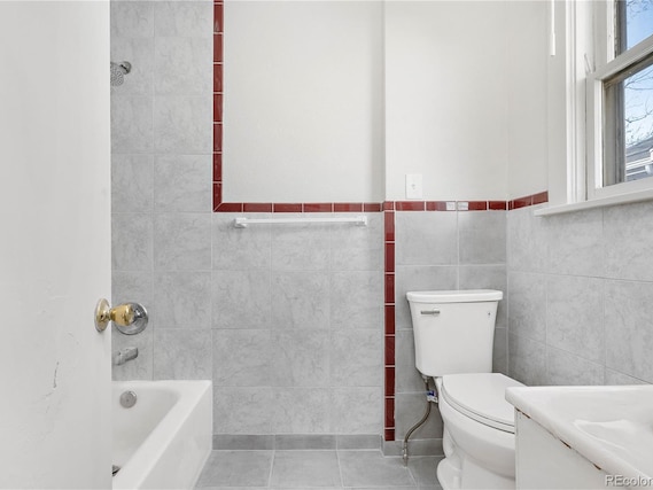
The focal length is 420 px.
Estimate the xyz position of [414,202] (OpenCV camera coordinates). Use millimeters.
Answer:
(430, -208, 2069)

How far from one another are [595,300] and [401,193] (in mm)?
926

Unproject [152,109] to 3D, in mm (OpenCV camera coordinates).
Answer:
(-872, -676, 2067)

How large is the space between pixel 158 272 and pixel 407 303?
1.23 m

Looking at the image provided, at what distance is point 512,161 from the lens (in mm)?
2082

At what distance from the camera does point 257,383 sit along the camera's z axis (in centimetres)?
208

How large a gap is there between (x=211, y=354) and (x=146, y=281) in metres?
0.48

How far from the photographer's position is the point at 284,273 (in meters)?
2.09

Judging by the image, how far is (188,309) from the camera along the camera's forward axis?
6.75ft

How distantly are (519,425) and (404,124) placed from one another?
1.64 metres

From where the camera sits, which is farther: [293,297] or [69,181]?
[293,297]

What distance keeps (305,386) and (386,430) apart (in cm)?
44

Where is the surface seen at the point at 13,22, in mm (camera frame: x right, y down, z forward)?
(-364, -259, 475)

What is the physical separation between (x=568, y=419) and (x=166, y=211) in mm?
1895

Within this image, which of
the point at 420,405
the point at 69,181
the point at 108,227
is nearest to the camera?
the point at 69,181

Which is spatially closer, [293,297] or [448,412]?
[448,412]

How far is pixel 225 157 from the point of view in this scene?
2103 millimetres

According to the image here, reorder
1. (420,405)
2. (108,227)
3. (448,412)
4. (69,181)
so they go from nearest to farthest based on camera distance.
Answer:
(69,181) < (108,227) < (448,412) < (420,405)

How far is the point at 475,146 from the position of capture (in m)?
2.12

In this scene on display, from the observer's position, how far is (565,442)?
578mm

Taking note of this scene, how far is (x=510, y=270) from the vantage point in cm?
208

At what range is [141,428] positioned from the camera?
1.99 meters

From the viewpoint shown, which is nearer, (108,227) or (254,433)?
(108,227)
